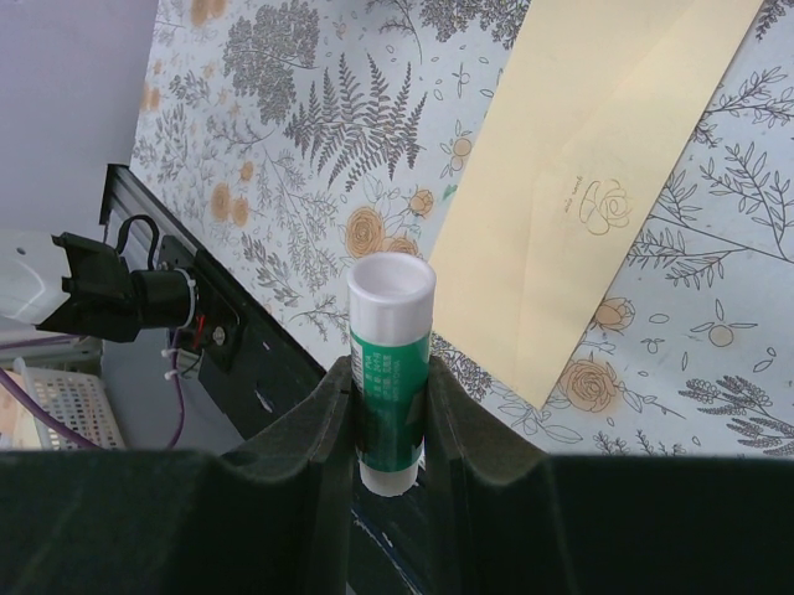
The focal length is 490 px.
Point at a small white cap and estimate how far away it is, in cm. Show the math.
Pixel: (385, 484)
Endpoints: (361, 479), (416, 478)
Apparent size = √((416 − 361)² + (479 − 478)²) = 55 px
True size ≈ 1.6 cm
Depth = focal length × true size / apparent size = 490 × 1.6 / 55 = 14.3 cm
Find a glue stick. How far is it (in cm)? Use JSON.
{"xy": [392, 284], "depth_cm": 10.4}
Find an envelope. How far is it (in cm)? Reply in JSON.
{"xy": [608, 86], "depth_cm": 23.6}
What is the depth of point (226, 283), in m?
0.494
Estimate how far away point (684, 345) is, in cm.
22.0
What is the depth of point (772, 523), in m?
0.031
